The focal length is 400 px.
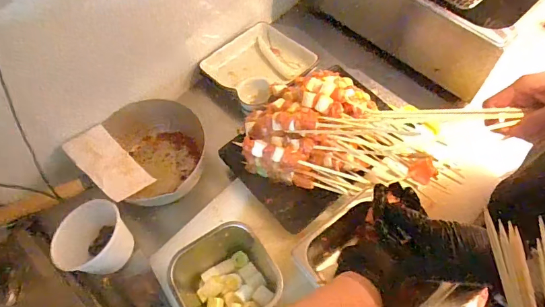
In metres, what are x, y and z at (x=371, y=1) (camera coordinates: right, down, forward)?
(0.204, -0.314, 0.822)

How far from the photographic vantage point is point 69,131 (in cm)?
64.9

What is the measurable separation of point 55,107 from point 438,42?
2.250 feet

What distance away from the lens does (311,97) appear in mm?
642

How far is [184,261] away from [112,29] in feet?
1.349

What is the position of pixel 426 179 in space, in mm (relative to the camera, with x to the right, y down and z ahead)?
(168, 28, 434)

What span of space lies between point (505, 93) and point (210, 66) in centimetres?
53.8

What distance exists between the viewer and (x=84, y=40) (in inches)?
25.38

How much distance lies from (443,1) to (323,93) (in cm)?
29.7

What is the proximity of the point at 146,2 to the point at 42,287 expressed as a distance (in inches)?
20.66

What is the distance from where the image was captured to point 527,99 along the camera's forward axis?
0.452 metres

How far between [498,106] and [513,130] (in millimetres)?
32

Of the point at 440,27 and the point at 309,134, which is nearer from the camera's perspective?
the point at 309,134

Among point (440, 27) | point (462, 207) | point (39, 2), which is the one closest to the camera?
point (39, 2)

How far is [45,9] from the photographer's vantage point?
1.923 ft

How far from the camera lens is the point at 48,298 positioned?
0.672 meters

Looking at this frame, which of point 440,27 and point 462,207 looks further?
point 440,27

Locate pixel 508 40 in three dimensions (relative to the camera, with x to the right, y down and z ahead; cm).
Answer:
(38.6, -18.5, 65.0)

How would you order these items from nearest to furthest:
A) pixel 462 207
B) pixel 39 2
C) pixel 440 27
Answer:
pixel 39 2 → pixel 462 207 → pixel 440 27

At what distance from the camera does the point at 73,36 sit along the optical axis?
24.71 inches

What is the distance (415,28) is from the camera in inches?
31.04

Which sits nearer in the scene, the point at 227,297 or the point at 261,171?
the point at 227,297

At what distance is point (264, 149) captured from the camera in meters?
0.644
